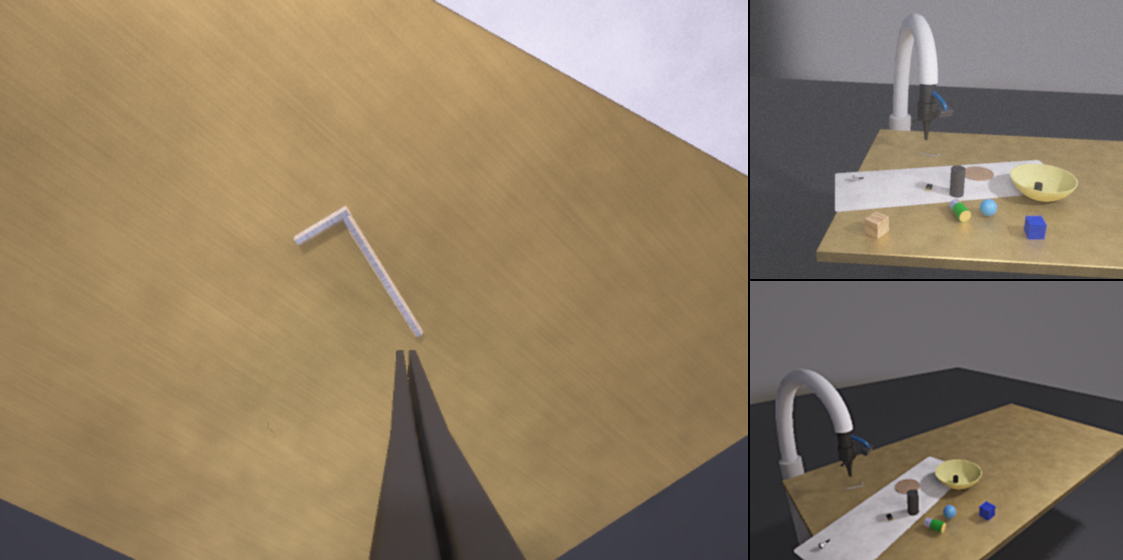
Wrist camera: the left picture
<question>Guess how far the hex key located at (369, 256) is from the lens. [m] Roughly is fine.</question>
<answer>0.16m</answer>
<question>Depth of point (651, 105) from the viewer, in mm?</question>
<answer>145mm</answer>
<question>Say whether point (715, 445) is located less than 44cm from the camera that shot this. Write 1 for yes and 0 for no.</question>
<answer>1</answer>
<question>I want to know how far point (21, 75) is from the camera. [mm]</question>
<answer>140mm</answer>
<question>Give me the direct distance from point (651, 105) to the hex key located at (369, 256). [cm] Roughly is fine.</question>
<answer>12cm</answer>
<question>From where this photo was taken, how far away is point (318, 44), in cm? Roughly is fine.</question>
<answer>14cm</answer>
